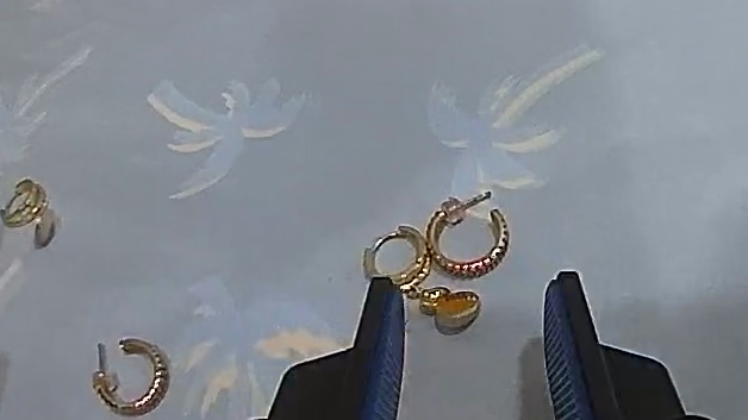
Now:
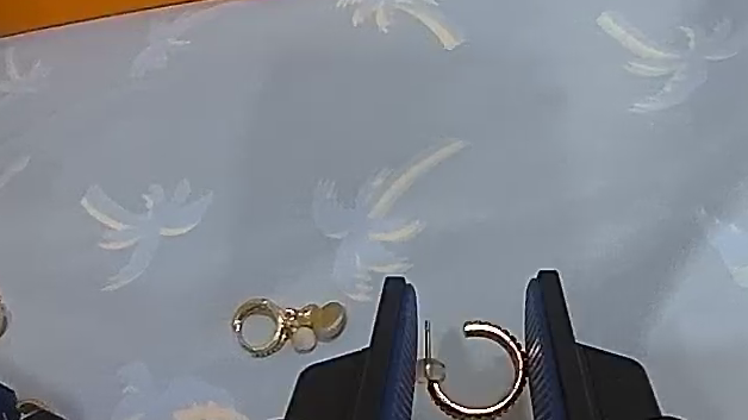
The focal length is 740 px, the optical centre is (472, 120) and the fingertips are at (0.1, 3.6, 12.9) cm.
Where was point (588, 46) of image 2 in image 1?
out of view
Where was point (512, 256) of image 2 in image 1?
[657, 179]
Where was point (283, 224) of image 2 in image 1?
[391, 130]
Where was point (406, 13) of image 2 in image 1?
out of view
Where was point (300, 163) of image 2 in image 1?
[409, 67]
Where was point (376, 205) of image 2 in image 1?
[503, 114]
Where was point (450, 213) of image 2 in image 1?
[589, 125]
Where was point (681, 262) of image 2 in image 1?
out of view
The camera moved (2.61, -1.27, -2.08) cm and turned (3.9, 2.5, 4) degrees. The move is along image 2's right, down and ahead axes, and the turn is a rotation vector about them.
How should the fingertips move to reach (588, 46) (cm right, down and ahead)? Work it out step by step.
In image 1: out of view, so can't triangulate
Depth by eye ~ 23.0 cm
Right of the camera = (x - centre x) * depth / focal length = (588 - 472) * 23.0 / 740 = 3.6 cm
Down from the camera = (y - centre y) * depth / focal length = (46 - 120) * 23.0 / 740 = -2.3 cm
Offset = (right, down, depth) - fingertips = (3.6, -2.3, 23.0) - (0.1, 3.6, 12.9) = (3.5, -5.9, 10.1) cm
Between the fingers? no
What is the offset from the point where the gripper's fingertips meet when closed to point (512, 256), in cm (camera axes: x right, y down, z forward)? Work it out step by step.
In image 1: (657, 179)
Lens distortion: small
Corrected for the turn = (657, 179) rotated by (-3.9, -2.5, -4) degrees = (630, 217)
Parallax in x = 630 - 512 = 118 px
Pixels from centre = 630 - 472 = 158 px
Depth = (focal length * move right - pixels from centre * move ahead) / parallax = (740 * 2.61 - 158 * (-2.08)) / 118 = (1931.4 - (-328.64)) / 118 = 2260.04 / 118 = 19.2 cm
Right of the camera = (x - centre x) * depth / focal length = (512 - 472) * 19.2 / 740 = 1.0 cm
Down from the camera = (y - centre y) * depth / focal length = (256 - 120) * 19.2 / 740 = 3.5 cm
Offset = (right, down, depth) - fingertips = (1.0, 3.5, 19.2) - (0.1, 3.6, 12.9) = (0.9, -0.1, 6.3) cm
Between the fingers? no
